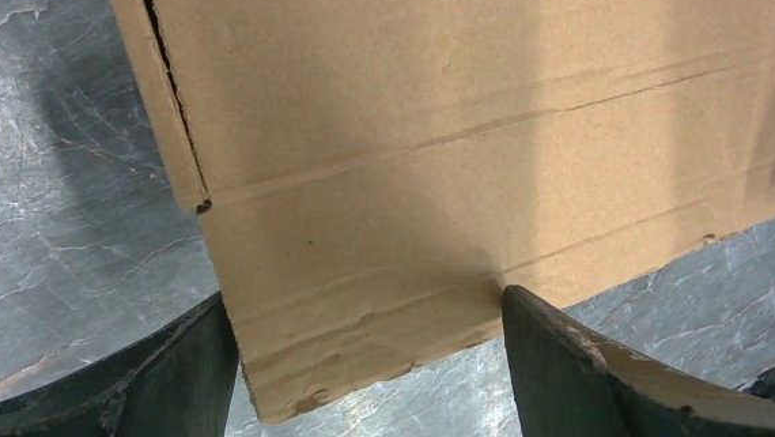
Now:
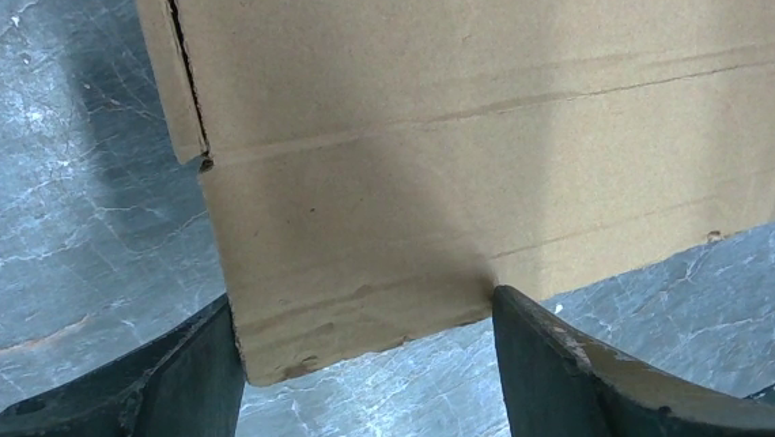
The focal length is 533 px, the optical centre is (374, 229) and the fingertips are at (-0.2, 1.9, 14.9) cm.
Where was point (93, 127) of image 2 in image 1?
[45, 167]
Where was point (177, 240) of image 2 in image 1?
[136, 276]
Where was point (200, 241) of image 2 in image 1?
[161, 276]
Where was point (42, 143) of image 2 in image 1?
out of view
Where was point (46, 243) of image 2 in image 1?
out of view
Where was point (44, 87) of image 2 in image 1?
out of view
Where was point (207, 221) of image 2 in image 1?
[169, 256]
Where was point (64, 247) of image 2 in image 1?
[18, 288]
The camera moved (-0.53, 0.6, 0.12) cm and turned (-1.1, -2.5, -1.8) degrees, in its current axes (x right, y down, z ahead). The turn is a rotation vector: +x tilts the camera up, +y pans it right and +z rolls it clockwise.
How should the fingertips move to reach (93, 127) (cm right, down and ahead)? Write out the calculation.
In image 1: (45, 167)
Lens distortion: small
With the camera's turn undone = (45, 167) rotated by (1.1, 2.5, 1.8) degrees = (78, 149)
Shift in y = 149 - 127 = 22 px
Pixels from centre = 149 - 229 = -80 px
Depth = (focal length · move down - pixels from centre · move ahead) / shift = (533 · 0.6 - (-80) · 0.12) / 22 = (319.8 - (-9.6)) / 22 = 329.4 / 22 = 15.0 cm
Right of the camera = (x - centre x) · depth / focal length = (93 - 374) · 15.0 / 533 = -7.9 cm
Down from the camera = (y - centre y) · depth / focal length = (127 - 229) · 15.0 / 533 = -2.9 cm
Offset = (right, down, depth) - fingertips = (-7.9, -2.9, 15.0) - (-0.2, 1.9, 14.9) = (-7.7, -4.8, 0.1) cm
Between the fingers? no
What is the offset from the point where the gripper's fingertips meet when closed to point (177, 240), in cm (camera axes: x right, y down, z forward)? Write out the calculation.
In image 1: (136, 276)
Lens distortion: small
With the camera's turn undone = (136, 276) rotated by (1.1, 2.5, 1.8) degrees = (163, 258)
Shift in y = 258 - 240 = 18 px
Pixels from centre = 258 - 229 = 29 px
Depth = (focal length · move down - pixels from centre · move ahead) / shift = (533 · 0.6 - 29 · 0.12) / 18 = (319.8 - 3.48) / 18 = 316.32 / 18 = 17.6 cm
Right of the camera = (x - centre x) · depth / focal length = (177 - 374) · 17.6 / 533 = -6.5 cm
Down from the camera = (y - centre y) · depth / focal length = (240 - 229) · 17.6 / 533 = 0.4 cm
Offset = (right, down, depth) - fingertips = (-6.5, 0.4, 17.6) - (-0.2, 1.9, 14.9) = (-6.3, -1.5, 2.7) cm
Between the fingers? no
